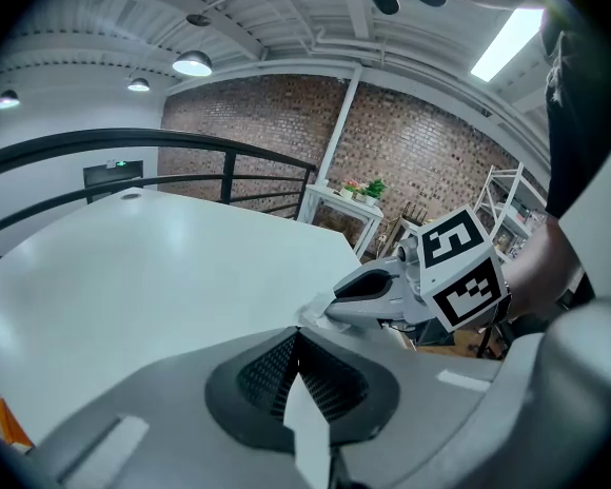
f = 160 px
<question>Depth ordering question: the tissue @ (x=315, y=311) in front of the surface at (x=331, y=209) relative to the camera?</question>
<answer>Yes</answer>
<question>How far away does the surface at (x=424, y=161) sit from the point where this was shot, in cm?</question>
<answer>171.9 centimetres</answer>
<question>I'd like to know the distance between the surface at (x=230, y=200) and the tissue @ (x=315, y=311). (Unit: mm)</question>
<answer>1153 millimetres</answer>
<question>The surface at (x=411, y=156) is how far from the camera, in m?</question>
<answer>1.761 metres</answer>
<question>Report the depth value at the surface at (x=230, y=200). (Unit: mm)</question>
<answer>1103 millimetres</answer>
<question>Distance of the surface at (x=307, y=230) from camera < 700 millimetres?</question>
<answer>Yes</answer>
